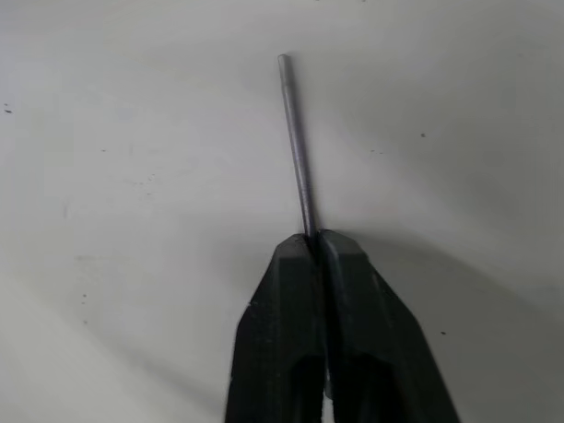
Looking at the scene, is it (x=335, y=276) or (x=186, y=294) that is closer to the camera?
(x=335, y=276)

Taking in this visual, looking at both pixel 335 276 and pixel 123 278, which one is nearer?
pixel 335 276

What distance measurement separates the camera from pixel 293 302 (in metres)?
0.068

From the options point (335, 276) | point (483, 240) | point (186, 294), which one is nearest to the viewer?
point (335, 276)

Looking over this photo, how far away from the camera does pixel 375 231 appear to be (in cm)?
9.9

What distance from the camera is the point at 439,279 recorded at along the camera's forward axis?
97 mm

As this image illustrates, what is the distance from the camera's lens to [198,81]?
0.338ft

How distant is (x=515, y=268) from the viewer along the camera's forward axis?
0.094m

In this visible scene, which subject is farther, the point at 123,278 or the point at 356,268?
the point at 123,278

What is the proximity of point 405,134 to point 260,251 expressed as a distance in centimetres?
5.1

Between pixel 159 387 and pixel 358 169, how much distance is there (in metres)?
0.099

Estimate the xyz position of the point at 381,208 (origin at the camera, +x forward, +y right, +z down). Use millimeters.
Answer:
(98, 27, -1)

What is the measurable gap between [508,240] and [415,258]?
23mm

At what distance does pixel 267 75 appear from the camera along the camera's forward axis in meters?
0.098

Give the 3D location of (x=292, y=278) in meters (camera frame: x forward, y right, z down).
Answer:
(0.073, 0.002, 0.013)

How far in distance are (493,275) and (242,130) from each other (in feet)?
0.254

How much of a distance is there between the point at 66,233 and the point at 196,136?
0.059 metres

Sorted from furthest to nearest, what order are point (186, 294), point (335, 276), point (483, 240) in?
1. point (186, 294)
2. point (483, 240)
3. point (335, 276)

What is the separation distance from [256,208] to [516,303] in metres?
0.074

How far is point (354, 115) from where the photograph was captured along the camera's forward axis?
9.6 centimetres

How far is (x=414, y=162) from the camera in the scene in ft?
0.310

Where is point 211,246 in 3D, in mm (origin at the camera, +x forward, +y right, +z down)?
(110, -21, 11)

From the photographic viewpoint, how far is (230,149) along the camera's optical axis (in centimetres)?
10.4
